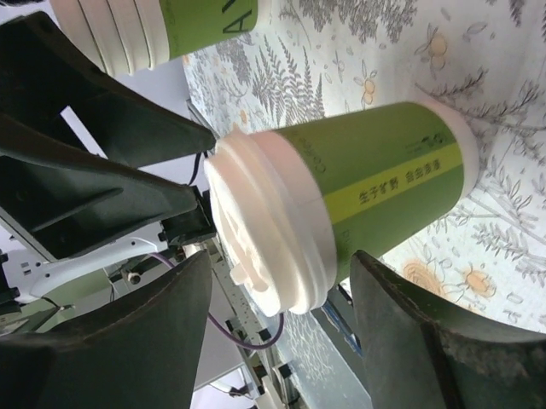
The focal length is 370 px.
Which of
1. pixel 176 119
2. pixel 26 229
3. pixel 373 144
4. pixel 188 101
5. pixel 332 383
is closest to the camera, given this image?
pixel 373 144

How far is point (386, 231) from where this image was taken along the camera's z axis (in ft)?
0.516

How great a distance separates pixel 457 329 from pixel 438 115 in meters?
0.141

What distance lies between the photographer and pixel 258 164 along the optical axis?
0.138 meters

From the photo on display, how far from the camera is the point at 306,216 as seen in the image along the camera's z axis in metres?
0.136

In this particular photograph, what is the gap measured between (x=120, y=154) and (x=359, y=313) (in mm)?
183

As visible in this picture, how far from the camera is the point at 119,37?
263 millimetres

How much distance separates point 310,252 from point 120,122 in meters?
0.153

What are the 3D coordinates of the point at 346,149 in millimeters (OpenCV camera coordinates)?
(31, -23, 153)

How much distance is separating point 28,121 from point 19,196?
0.048 meters

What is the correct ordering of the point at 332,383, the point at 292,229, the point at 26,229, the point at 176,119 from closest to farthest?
the point at 292,229 < the point at 26,229 < the point at 176,119 < the point at 332,383

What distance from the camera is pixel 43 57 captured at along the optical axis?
204 millimetres

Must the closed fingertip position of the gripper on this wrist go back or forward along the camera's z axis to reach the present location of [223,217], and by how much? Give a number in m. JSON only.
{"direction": "forward", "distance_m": 0.023}

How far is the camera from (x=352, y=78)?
249mm

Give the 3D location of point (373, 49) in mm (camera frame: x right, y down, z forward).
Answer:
(61, -93, 221)

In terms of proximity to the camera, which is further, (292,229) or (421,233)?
(421,233)

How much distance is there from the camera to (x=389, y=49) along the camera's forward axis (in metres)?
0.209

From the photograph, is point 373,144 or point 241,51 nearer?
point 373,144

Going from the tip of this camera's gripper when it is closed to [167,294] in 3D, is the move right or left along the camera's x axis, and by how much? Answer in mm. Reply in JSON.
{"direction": "left", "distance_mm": 30}

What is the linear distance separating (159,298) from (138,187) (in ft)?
0.335

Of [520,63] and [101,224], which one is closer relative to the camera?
[520,63]

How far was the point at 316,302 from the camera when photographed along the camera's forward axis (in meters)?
0.149

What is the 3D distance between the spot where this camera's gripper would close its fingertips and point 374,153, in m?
0.058

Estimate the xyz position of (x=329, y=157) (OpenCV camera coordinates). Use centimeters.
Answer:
(2.3, -1.9, 14.9)

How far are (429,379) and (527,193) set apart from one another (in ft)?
0.445

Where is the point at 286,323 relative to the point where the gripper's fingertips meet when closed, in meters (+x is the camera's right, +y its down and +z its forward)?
(0.023, 0.211, 0.564)

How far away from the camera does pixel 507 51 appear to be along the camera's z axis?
0.149m
